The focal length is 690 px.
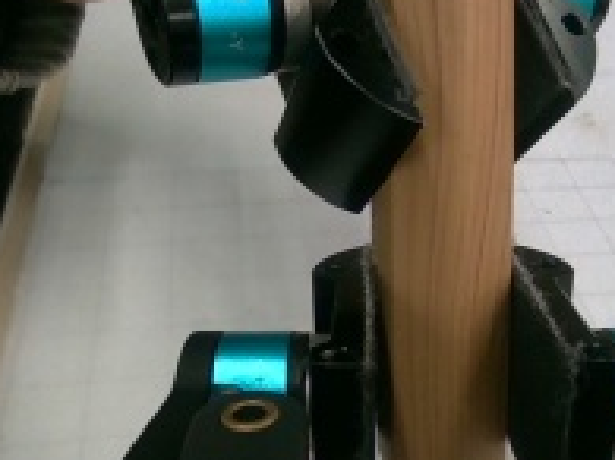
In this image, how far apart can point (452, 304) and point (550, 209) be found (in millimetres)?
212

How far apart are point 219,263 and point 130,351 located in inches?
1.83

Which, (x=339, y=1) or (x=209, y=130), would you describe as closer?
(x=339, y=1)

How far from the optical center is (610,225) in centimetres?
26.9

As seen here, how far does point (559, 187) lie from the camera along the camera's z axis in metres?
0.29

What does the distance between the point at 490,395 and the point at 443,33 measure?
0.144ft

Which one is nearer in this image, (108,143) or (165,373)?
(165,373)

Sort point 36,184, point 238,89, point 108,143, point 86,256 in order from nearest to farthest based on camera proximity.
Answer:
point 86,256, point 36,184, point 108,143, point 238,89

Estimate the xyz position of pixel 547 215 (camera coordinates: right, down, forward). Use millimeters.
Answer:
(98, -6, 273)

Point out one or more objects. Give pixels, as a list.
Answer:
- handle (446, 140)

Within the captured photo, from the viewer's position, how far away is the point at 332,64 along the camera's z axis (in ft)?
0.22

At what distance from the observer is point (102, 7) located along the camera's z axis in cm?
39.4

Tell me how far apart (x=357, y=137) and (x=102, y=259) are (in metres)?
0.19

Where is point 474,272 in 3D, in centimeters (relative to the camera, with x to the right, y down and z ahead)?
(2.0, 0.5, 8.1)

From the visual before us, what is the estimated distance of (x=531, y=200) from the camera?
280 mm

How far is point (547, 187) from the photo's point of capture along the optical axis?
0.941 ft

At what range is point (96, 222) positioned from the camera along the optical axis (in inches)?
10.44

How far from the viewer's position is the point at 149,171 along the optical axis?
28.8 centimetres
